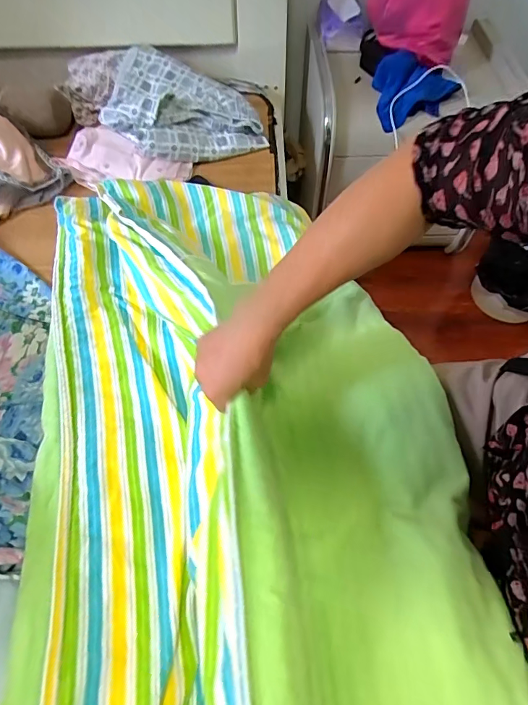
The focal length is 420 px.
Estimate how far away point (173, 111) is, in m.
0.865
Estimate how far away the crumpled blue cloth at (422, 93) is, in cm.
94.6
